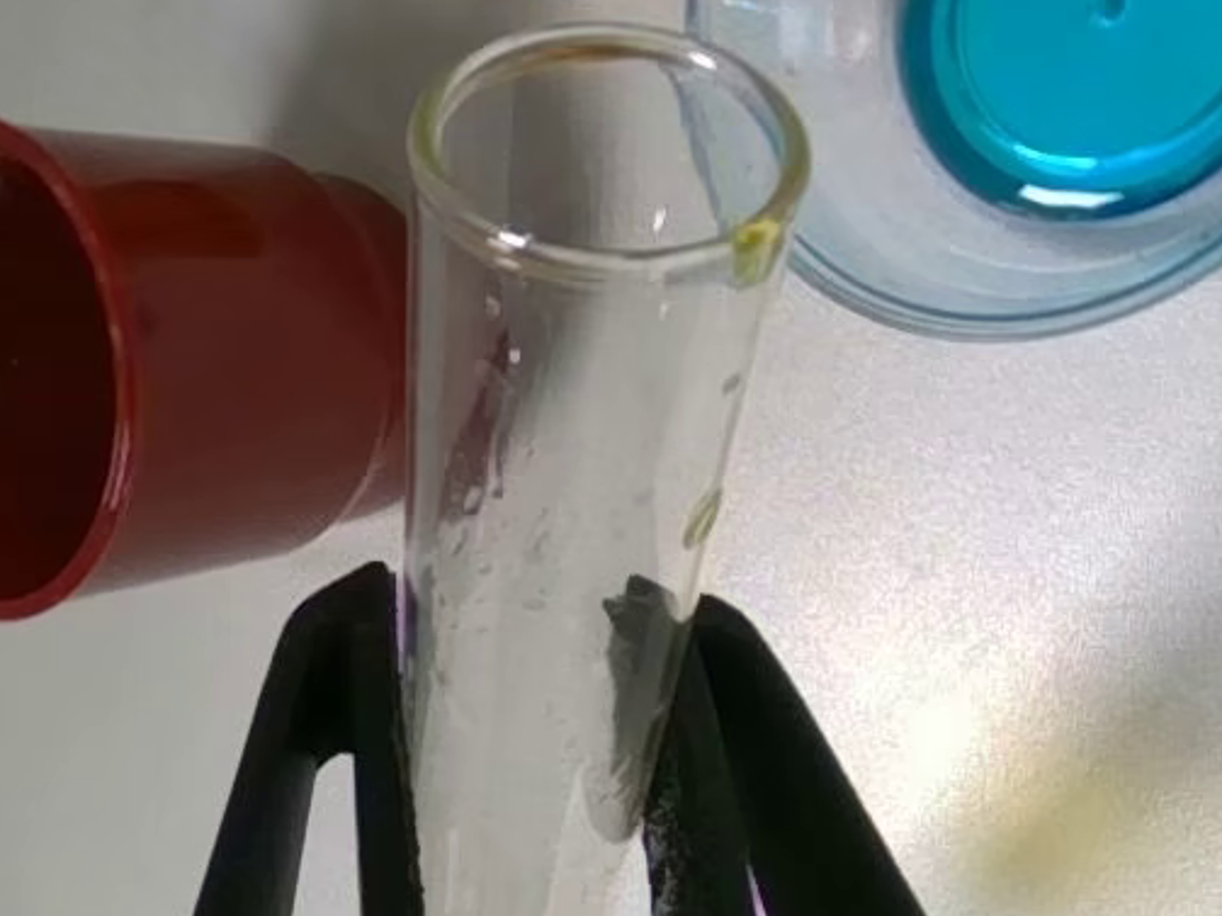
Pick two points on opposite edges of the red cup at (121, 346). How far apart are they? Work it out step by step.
True size ≈ 7.3 cm
Endpoints: (111, 586), (131, 140)
Size in pixels = √((131 - 111)² + (586 - 140)²) = 446 px
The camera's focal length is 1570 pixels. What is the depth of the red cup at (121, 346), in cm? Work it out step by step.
Depth = focal length · true size / size in pixels = 1570 · 7.3 / 446 = 25.7 cm
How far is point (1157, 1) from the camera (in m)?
0.217
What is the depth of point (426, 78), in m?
0.300
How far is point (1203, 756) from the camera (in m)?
0.233
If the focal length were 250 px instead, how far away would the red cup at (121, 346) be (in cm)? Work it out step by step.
Depth = focal length · true size / size in pixels = 250 · 7.3 / 446 = 4.1 cm
